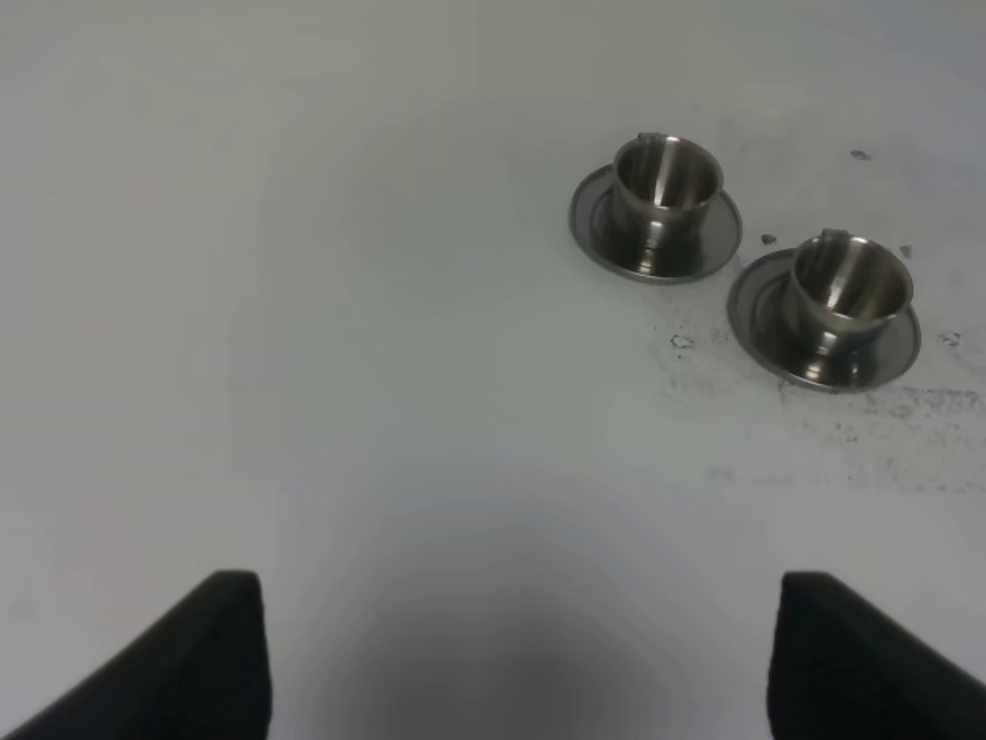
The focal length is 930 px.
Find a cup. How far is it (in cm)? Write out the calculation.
Location: (848, 289)
Endpoints: (792, 334), (885, 248)
Size in pixels = sqrt((885 - 792)**2 + (334 - 248)**2) = 127 px
Physical size ~ 6.1 cm
Distance = focal length * physical size / size in pixels = 930 * 6.1 / 127 = 44.7 cm
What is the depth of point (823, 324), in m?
0.445
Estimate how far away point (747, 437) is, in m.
0.436
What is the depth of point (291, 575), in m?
0.378
